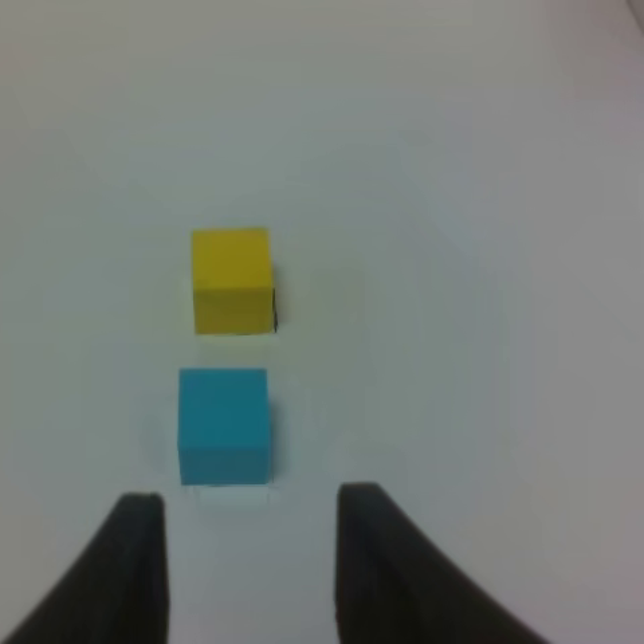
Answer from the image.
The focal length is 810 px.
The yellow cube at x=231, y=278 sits 297mm from the gripper's fingertips.
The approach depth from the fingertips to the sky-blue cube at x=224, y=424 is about 219mm.
